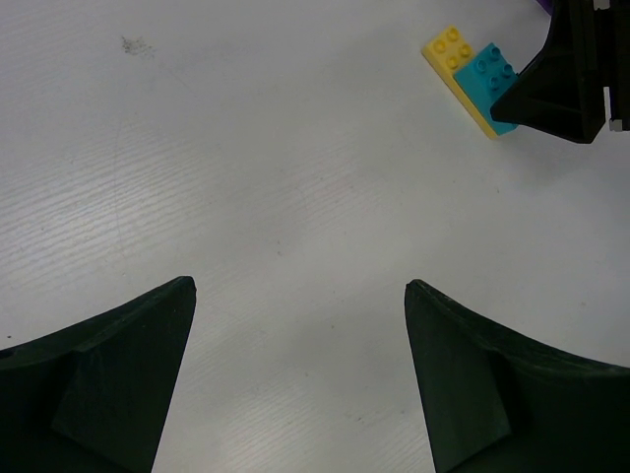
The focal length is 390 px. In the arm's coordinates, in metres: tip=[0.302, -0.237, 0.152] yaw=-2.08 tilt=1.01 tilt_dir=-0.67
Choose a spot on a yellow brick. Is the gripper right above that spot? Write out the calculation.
Yellow brick: pixel (447, 51)
Spot straight below the gripper: (257, 285)
Gap right in the picture ~ 0.148 m
Gap up in the picture ~ 0.190 m
Picture right, in the arm's axes = (cos(yaw), sin(yaw)) = (cos(-2.08), sin(-2.08)) = (-0.487, -0.873)
Picture up, in the arm's axes = (-sin(yaw), cos(yaw)) = (0.873, -0.487)
Move = gap right * picture right + gap up * picture up = 0.148 * (-0.487, -0.873) + 0.190 * (0.873, -0.487) = (0.094, -0.222) m
Goal = tip + move = (0.302, -0.237) + (0.094, -0.222) = (0.396, -0.459) m
Length of the move = sqrt(0.094**2 + (-0.222)**2) = 0.241 m
Lined up (within 0.02 m)? 0.241 >= 0.02, so no
